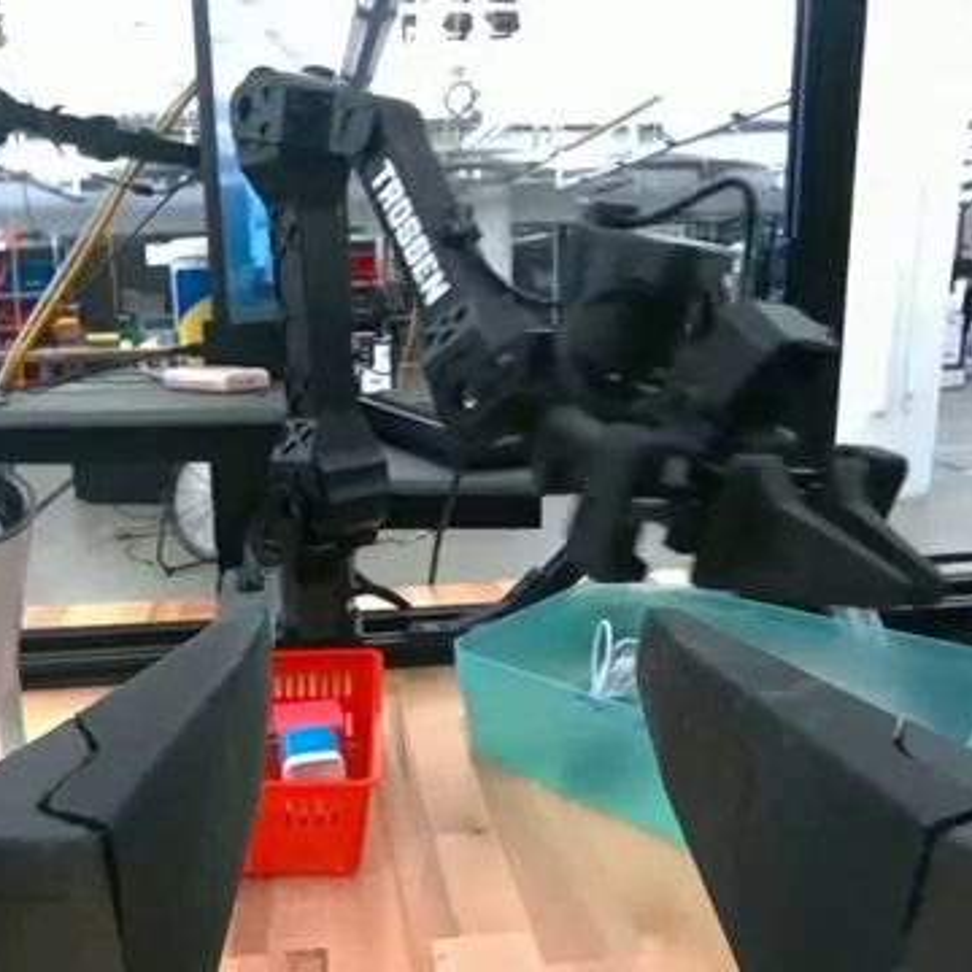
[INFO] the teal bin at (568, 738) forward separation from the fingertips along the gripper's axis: 11.3 inches
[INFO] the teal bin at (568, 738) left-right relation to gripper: right
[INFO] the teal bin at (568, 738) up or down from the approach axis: down
